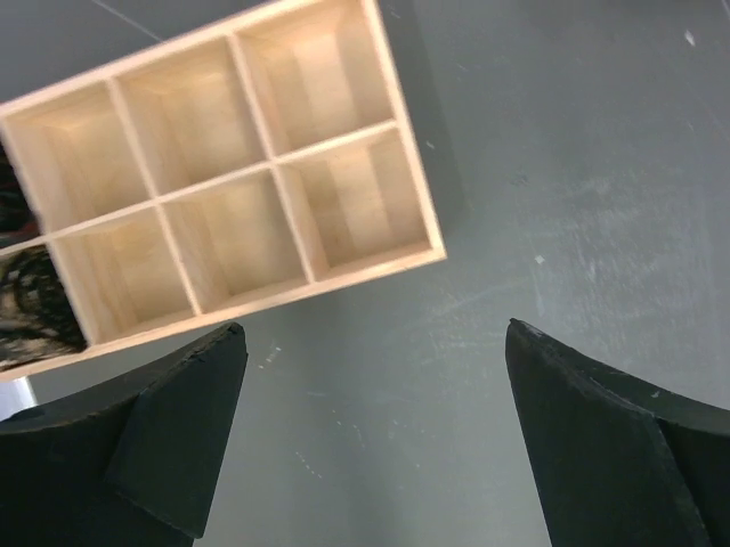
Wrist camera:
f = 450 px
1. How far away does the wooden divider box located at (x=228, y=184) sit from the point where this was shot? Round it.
The wooden divider box located at (x=228, y=184) sits about 27 centimeters away.
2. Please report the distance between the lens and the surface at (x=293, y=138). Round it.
The surface at (x=293, y=138) sits about 30 centimeters away.
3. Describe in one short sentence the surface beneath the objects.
It is a dark grey surface with scuffs and pale marks.
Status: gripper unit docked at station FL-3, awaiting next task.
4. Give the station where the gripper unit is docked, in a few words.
Station FL-3
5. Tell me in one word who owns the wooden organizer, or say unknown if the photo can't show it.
Unknown
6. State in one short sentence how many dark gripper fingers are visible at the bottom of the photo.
There are two dark gripper fingers.
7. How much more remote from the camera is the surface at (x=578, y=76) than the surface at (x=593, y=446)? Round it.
Approximately 19 centimeters.
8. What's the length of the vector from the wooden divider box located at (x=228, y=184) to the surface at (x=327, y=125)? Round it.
Around 8 centimeters.
